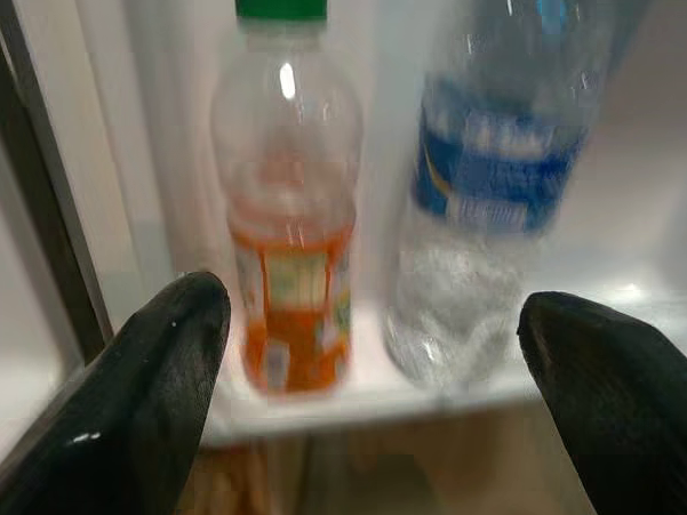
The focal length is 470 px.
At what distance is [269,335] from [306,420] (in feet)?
0.186

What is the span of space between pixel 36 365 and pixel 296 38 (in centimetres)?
22.8

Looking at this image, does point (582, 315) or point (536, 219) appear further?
point (536, 219)

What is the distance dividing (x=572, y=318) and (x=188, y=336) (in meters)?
0.065

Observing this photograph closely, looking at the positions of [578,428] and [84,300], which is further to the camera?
[84,300]

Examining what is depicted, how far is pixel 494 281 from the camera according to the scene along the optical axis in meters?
0.215

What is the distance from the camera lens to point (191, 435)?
3.14 inches

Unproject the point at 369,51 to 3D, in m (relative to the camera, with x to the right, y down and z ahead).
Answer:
(0.011, -0.089, 0.201)

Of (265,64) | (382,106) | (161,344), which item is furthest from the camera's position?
(382,106)

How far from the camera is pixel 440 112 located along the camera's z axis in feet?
0.565

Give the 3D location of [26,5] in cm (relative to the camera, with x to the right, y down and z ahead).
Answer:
(-10.9, -8.7, 15.8)

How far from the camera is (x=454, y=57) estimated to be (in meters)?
0.164

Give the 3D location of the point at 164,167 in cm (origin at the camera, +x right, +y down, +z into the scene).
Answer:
(-7.4, -3.7, 19.2)

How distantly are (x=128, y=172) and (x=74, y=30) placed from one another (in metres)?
0.055

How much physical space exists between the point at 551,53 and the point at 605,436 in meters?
0.131

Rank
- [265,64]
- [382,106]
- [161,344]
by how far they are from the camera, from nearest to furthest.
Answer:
[161,344], [265,64], [382,106]

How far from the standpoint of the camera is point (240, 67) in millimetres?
164

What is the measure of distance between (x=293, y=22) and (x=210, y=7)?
42mm

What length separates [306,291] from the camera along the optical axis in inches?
7.82

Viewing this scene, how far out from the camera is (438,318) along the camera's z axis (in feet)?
0.757

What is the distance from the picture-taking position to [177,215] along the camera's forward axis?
20.9 cm

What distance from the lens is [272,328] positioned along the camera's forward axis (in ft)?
0.700
